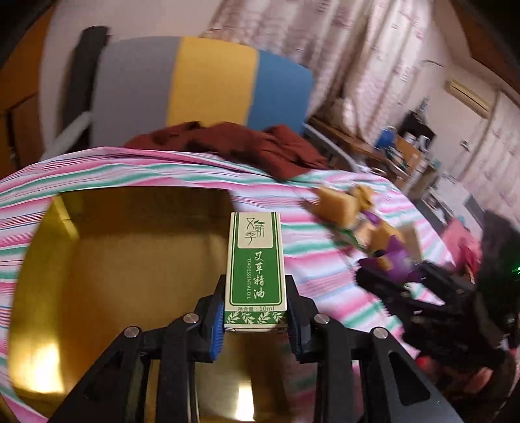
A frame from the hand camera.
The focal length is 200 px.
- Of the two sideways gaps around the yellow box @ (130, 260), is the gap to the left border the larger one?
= no
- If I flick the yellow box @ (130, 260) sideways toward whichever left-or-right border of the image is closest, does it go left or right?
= left
